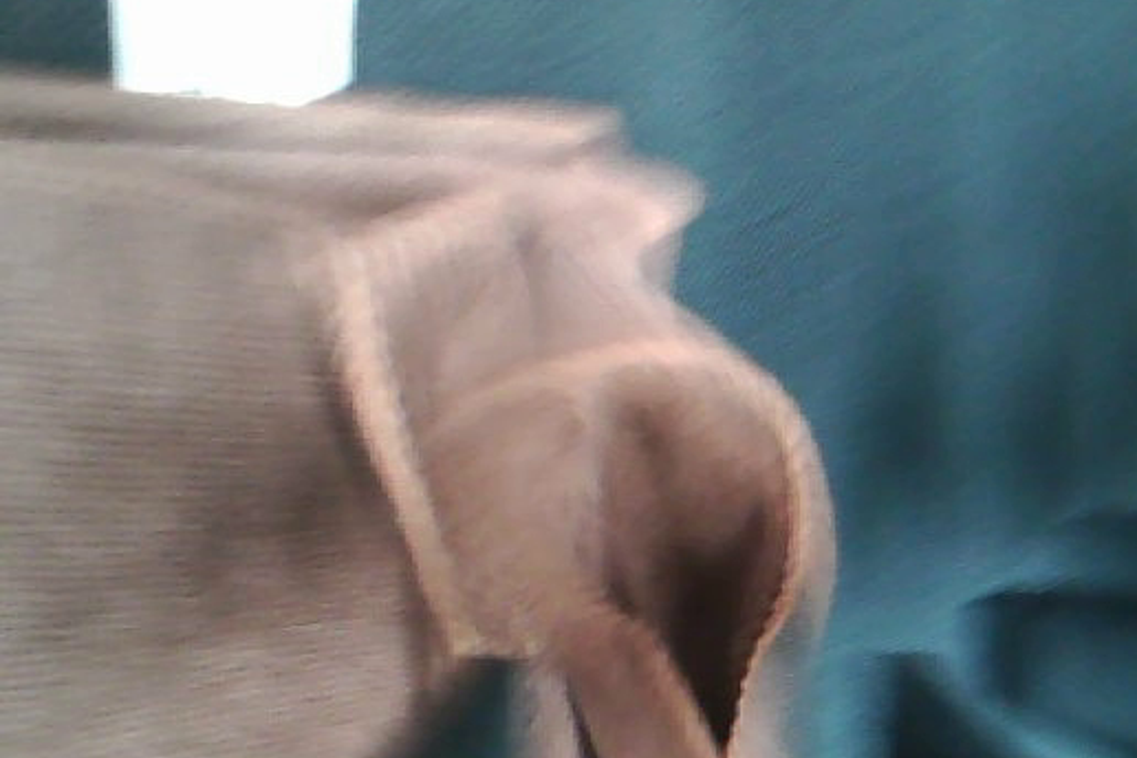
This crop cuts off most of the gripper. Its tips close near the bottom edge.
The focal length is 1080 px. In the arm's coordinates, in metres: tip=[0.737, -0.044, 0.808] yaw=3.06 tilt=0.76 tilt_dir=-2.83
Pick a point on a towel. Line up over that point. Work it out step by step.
Towel: at (221, 518)
Going straight down, the gripper lands at: (394, 609)
Offset right in the picture ≈ -0.025 m
Offset up in the picture ≈ 0.017 m
Picture right, in the arm's axes = (cos(yaw), sin(yaw)) = (cos(3.06), sin(3.06)) = (-0.997, 0.082)
Picture up, in the arm's axes = (-sin(yaw), cos(yaw)) = (-0.082, -0.997)
Move = offset right × picture right + offset up × picture up = -0.025 × (-0.997, 0.082) + 0.017 × (-0.082, -0.997) = (0.024, -0.019) m
Target = tip + move = (0.737, -0.044) + (0.024, -0.019) = (0.761, -0.063) m
Distance to move = √(0.024² + (-0.019)²) = 0.031 m
Lined up before the move (within 0.02 m)? 0.031 ≥ 0.02, so no
